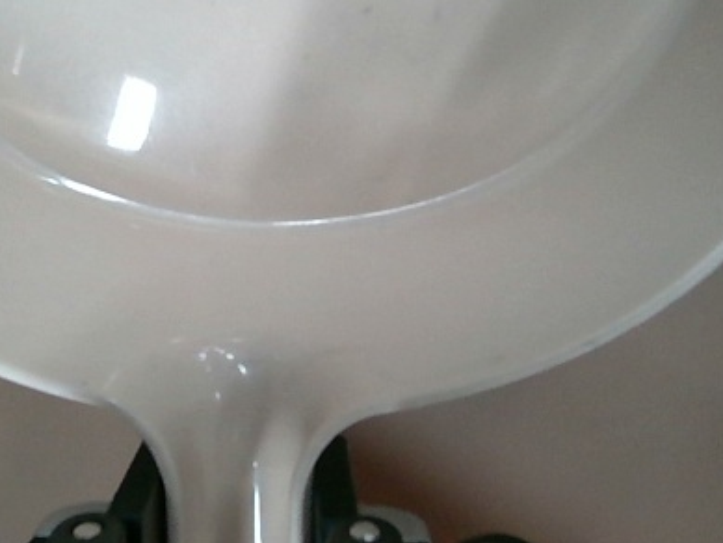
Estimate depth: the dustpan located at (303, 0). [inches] 6.7
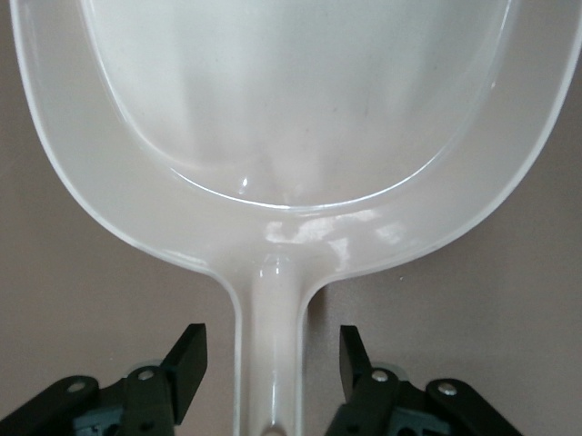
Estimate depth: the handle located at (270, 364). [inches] 5.6
